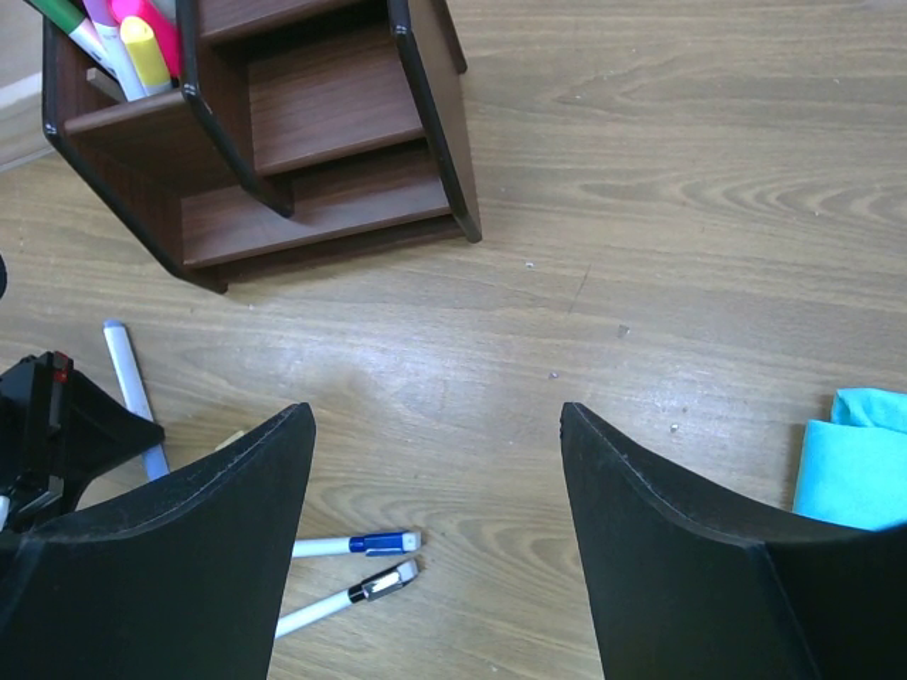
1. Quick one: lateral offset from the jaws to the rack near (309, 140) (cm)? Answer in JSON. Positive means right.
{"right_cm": -6.8}
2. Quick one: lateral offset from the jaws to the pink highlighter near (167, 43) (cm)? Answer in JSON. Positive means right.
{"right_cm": -12.3}
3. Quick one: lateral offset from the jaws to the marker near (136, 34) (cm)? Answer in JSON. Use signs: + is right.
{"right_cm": -12.6}
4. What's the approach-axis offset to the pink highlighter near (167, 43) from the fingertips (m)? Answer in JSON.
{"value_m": 0.182}
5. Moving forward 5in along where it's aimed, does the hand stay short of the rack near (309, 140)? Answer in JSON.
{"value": true}
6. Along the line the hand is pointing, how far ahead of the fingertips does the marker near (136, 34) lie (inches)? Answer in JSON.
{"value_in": 6.5}
